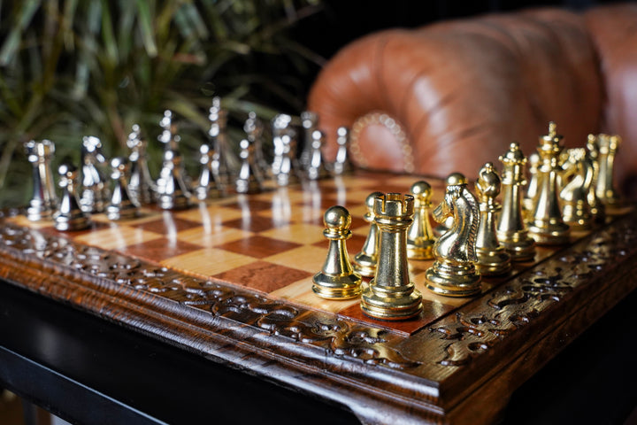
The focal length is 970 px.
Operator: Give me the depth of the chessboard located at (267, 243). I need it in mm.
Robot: It's 661 millimetres away.
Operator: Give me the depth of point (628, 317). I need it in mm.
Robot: It's 613 millimetres away.
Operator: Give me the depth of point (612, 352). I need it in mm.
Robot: It's 561 millimetres away.
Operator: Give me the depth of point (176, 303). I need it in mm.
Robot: It's 550 millimetres away.
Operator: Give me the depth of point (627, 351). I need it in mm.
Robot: It's 565 millimetres away.
